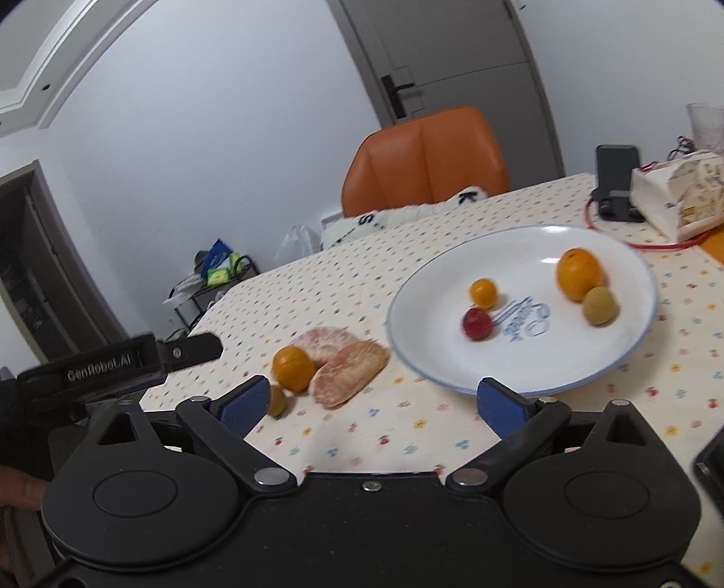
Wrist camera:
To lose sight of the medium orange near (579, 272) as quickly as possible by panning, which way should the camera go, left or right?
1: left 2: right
1
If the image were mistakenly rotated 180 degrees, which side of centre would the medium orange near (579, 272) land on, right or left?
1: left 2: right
1
